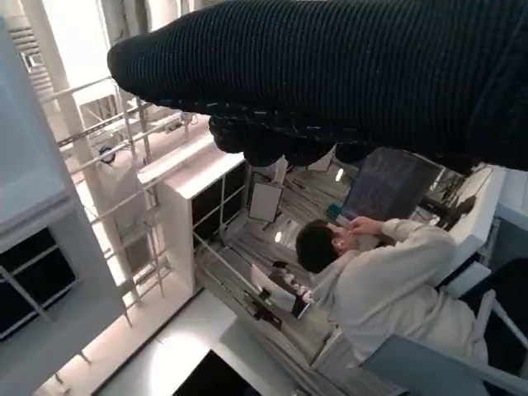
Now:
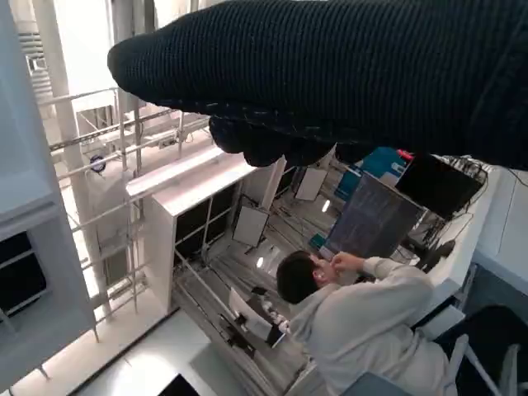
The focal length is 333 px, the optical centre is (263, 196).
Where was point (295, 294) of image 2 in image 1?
[315, 265]
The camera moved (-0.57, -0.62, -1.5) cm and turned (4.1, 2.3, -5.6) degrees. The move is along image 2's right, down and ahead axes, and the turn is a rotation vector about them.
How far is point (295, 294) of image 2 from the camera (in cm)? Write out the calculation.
Match in image 1: (315, 265)
Lens distortion: small
Without the rotation = (315, 265) rotated by (-4.1, -2.3, 5.6) degrees = (294, 294)
Parallax in x = 294 - 295 = -1 px, too small to triangulate
Depth by eye ≈ 123.8 cm
